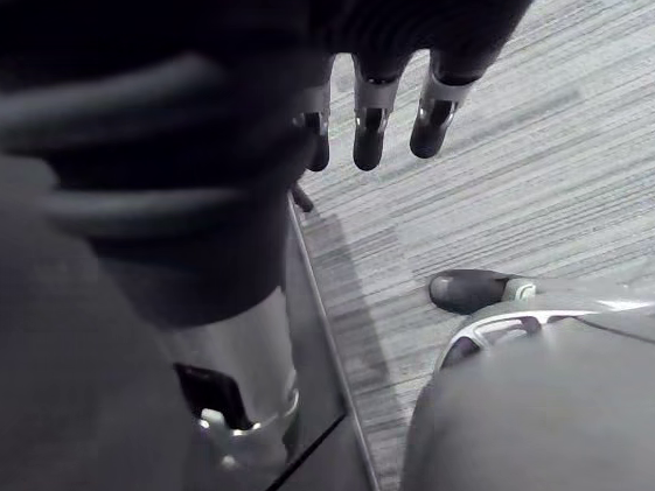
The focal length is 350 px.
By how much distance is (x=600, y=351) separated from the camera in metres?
0.123

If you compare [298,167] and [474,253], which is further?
[474,253]

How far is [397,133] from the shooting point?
2.099 ft

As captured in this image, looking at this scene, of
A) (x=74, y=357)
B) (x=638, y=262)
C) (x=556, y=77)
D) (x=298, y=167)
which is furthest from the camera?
(x=556, y=77)

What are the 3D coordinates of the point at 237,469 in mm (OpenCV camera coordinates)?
(-40, 99, 151)

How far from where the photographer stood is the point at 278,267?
8.3 cm

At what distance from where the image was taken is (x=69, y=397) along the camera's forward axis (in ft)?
0.331

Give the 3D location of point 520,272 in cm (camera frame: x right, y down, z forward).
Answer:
(28.9, 4.1, 53.7)

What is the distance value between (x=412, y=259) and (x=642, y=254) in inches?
12.10

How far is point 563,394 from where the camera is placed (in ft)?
0.330

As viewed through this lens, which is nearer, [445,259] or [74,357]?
[74,357]

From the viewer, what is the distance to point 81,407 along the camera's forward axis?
103mm

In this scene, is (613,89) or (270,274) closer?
(270,274)

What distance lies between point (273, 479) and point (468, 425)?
0.118m

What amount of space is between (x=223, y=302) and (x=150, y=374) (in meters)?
0.078

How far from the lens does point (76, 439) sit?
98 millimetres

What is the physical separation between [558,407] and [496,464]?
0.026 meters

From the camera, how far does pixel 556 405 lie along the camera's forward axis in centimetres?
9.7

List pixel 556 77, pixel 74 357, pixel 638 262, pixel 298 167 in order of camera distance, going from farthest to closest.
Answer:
pixel 556 77 > pixel 638 262 > pixel 74 357 > pixel 298 167

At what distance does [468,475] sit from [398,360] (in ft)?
1.633

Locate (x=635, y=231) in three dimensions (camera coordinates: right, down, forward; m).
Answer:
(0.431, -0.019, 0.503)

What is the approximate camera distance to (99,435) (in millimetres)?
104

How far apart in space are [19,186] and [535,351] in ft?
0.617
